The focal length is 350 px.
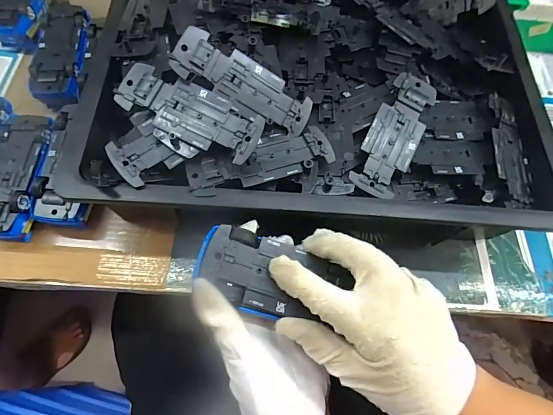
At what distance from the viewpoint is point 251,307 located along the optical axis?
0.23 metres

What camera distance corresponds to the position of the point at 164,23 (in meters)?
0.34

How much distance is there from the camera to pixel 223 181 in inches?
11.34

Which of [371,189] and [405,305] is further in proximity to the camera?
[371,189]

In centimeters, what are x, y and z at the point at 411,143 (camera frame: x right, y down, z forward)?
(12.7, -6.1, 33.3)

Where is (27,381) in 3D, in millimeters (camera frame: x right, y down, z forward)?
(-604, 420, 813)

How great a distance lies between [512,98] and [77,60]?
48.4 centimetres

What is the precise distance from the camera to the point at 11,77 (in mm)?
425

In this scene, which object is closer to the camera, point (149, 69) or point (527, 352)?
point (149, 69)

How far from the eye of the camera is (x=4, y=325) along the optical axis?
29.65 inches

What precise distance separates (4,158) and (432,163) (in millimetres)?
424

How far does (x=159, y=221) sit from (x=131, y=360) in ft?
0.78

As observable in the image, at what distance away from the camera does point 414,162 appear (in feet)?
1.10

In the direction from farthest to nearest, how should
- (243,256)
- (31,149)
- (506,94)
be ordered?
1. (506,94)
2. (31,149)
3. (243,256)

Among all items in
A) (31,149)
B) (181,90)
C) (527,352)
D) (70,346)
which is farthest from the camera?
(527,352)

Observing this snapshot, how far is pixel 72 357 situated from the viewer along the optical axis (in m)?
0.91

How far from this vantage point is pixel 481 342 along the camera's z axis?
1062mm

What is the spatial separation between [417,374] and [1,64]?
569 millimetres

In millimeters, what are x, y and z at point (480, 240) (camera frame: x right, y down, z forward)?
(226, 37, 396)

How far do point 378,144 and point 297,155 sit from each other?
82mm

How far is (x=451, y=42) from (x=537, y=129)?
0.455 ft

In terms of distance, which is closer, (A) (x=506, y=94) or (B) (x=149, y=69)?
(B) (x=149, y=69)

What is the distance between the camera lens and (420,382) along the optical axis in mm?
208
